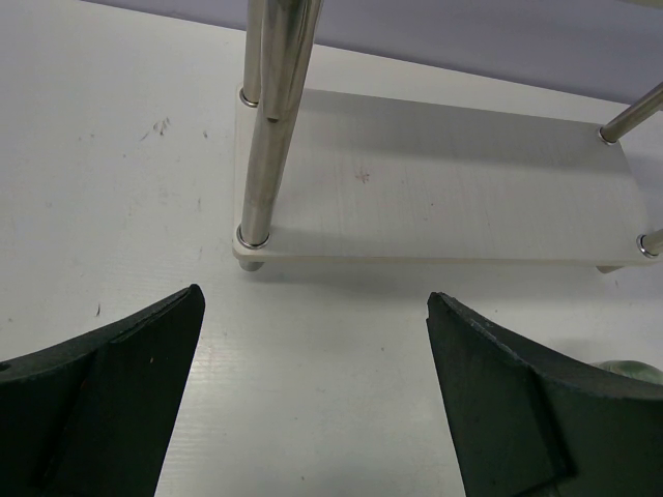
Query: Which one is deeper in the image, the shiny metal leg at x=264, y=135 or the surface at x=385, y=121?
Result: surface at x=385, y=121
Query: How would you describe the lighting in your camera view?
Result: The lighting is soft and rather dim, with faint shadows under the shelf.
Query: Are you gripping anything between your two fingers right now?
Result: No, nothing.
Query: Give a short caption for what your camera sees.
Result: Low white shelf with shiny metal poles
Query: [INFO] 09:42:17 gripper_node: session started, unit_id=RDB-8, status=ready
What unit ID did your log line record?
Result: RDB-8
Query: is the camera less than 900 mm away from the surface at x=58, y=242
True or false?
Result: True
